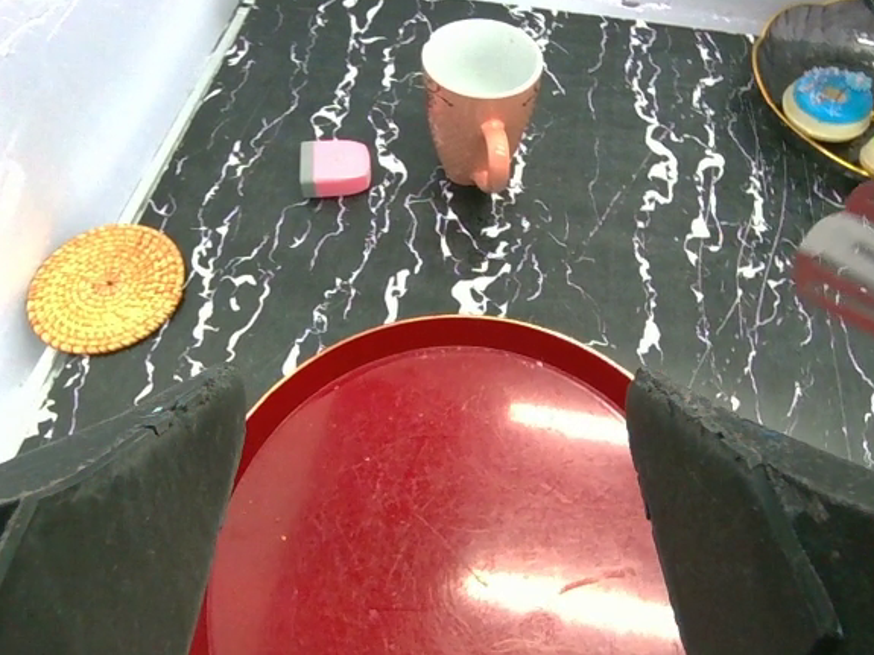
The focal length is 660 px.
Comparing the pink pastry with the coasters at pixel column 105, row 287, is it an error to call the pink pastry the larger one?
[a] yes [b] no
[a]
Which one would be too big for the other's tight-fitting case, the pink pastry or the coasters at pixel column 105, row 287?
[a] the pink pastry [b] the coasters
[b]
